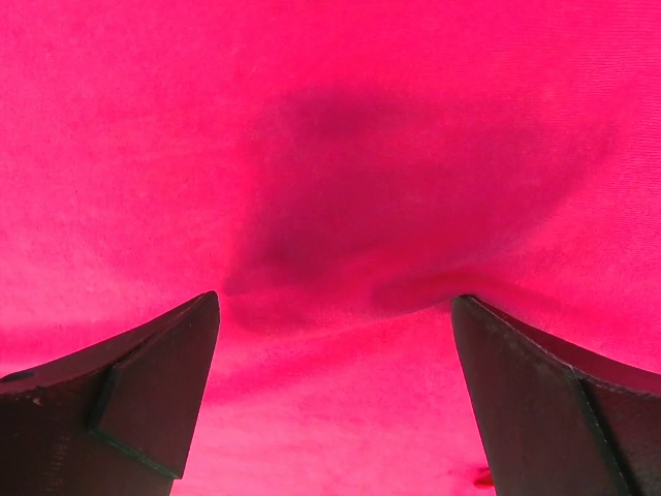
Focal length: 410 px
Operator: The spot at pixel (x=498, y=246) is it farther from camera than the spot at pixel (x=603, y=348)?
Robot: No.
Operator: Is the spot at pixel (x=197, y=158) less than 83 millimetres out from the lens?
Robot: No.
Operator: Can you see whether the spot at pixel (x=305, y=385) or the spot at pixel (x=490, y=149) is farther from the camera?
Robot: The spot at pixel (x=305, y=385).
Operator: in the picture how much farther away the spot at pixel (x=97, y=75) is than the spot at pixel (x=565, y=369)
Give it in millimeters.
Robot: 32 millimetres.
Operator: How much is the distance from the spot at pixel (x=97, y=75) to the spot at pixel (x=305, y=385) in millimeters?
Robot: 140 millimetres.
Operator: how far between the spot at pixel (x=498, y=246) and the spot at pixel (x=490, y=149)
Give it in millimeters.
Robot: 32 millimetres.
